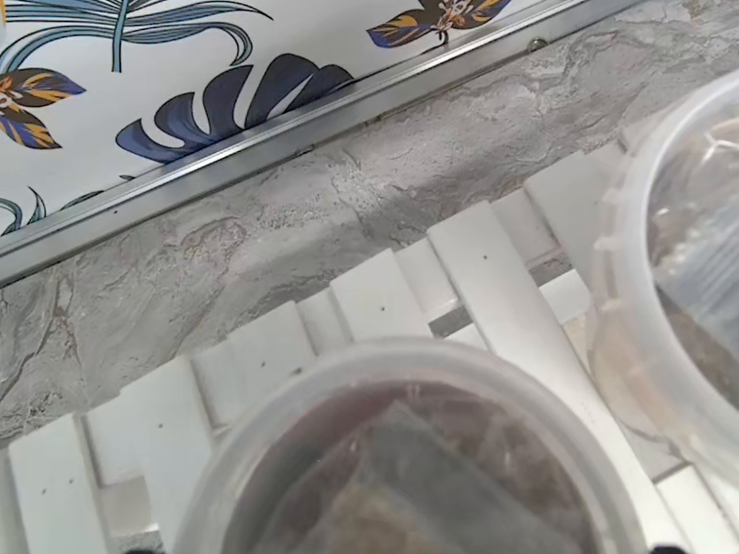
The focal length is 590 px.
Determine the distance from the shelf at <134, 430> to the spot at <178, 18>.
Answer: I'd say 32.5 cm.
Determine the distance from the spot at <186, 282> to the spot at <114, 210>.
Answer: I'd say 9.6 cm.
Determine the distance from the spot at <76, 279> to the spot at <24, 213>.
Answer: I'd say 8.1 cm.
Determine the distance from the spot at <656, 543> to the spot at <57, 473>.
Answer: I'd say 15.1 cm.
